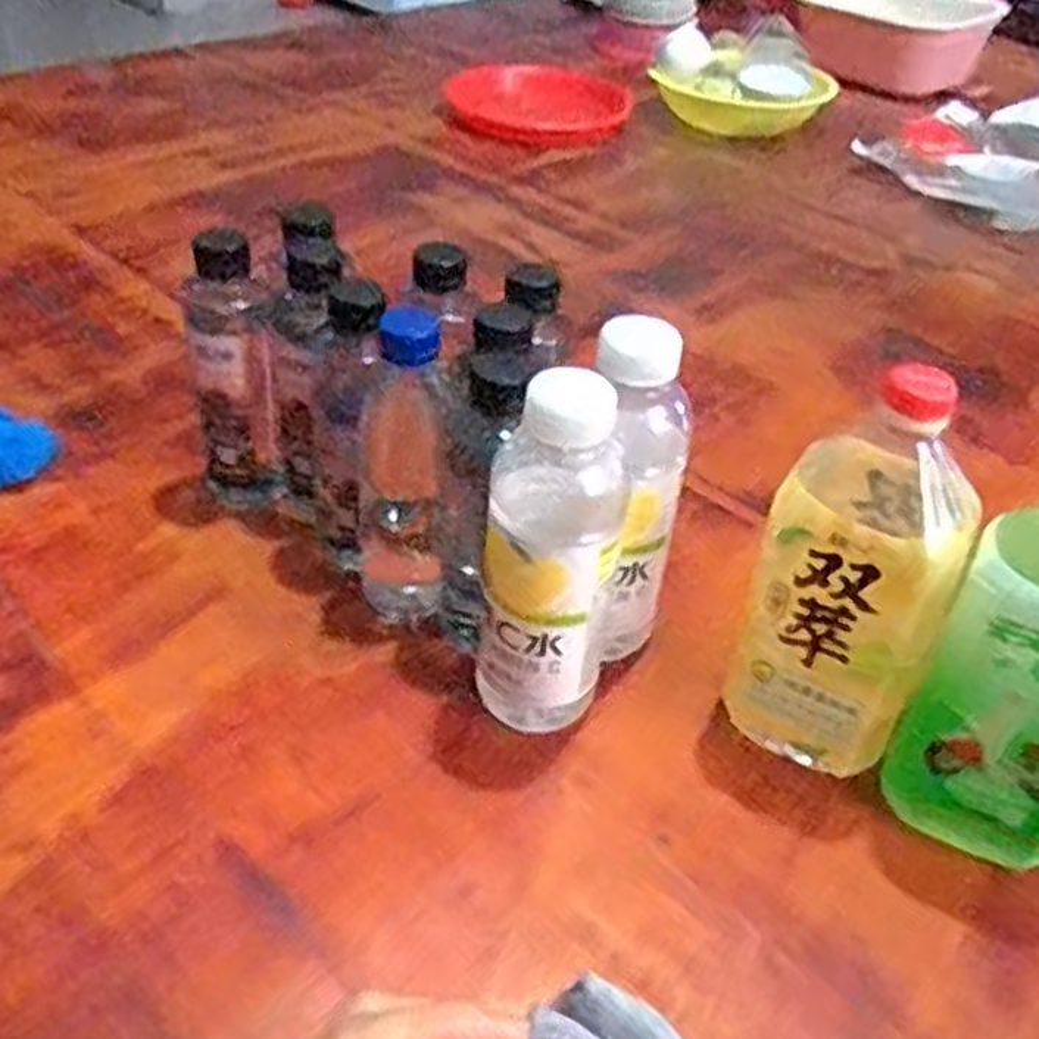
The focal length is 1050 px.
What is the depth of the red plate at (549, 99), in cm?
145.3
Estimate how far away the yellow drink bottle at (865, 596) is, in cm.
51.6
